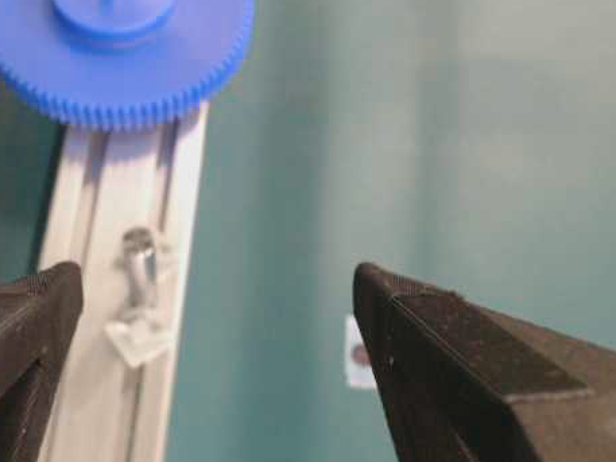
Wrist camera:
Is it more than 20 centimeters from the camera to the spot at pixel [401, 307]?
no

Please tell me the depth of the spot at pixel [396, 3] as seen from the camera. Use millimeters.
490 millimeters

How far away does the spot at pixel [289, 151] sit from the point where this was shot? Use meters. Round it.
0.43 meters

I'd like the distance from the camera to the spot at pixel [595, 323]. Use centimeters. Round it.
40 centimeters

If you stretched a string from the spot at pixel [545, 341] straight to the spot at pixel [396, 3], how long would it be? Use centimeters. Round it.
40 centimeters

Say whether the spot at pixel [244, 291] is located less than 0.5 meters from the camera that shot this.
yes

